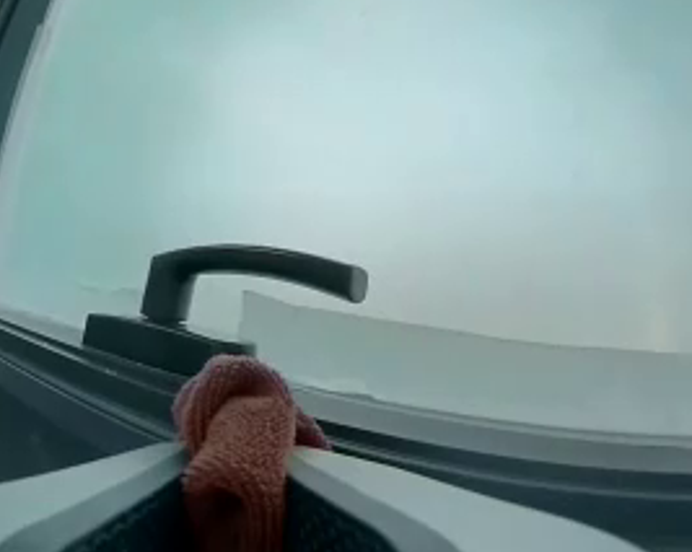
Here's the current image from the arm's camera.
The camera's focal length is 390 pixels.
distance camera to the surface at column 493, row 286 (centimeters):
18
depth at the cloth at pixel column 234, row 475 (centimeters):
8
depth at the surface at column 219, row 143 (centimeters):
24
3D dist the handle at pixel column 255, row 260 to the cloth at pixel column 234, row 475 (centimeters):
10
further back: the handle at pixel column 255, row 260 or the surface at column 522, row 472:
handle at pixel column 255, row 260
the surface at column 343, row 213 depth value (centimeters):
20
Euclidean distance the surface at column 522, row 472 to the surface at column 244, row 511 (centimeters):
9
